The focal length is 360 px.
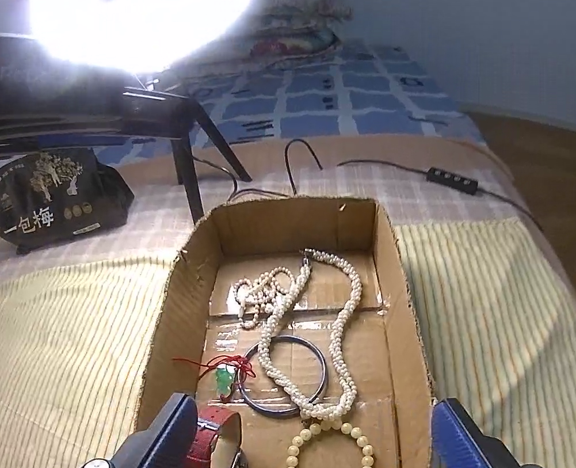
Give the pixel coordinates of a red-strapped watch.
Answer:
[216, 453]

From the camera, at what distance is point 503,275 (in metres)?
0.30

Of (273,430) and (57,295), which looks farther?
(57,295)

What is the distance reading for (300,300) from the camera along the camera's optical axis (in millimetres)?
309

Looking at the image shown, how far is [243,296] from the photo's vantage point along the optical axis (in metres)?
0.31

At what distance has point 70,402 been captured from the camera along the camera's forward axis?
259 mm

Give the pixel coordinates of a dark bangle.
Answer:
[320,372]

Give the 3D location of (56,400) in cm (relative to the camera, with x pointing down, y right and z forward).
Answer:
(14.7, -23.0, 26.1)

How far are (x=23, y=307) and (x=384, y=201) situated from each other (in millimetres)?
487

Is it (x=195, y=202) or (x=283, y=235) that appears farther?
(x=195, y=202)

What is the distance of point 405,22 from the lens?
1.33 metres

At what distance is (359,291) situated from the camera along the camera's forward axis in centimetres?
30.0

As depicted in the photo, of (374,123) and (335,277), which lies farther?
(374,123)

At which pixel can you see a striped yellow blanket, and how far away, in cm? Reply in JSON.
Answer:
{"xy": [49, 338], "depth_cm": 32.5}

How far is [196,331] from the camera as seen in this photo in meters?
0.28

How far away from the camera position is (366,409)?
22.5 cm

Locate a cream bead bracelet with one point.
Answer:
[330,463]

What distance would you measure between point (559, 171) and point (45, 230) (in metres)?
1.61

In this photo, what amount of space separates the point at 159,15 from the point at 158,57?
5.2 cm

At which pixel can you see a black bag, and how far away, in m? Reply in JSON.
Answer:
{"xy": [49, 201], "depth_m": 0.430}

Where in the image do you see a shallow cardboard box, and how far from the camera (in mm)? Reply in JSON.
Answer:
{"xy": [404, 306], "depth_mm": 238}

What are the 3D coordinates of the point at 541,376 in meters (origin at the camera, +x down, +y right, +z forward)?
(0.108, 0.210, 0.219)

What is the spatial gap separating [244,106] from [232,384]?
2.315 ft
